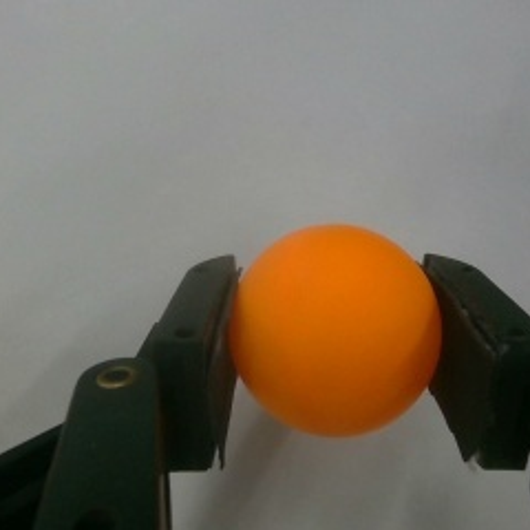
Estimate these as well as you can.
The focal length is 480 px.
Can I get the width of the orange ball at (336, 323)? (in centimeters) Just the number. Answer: 3.3
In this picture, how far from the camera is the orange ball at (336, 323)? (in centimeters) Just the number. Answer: 6.9
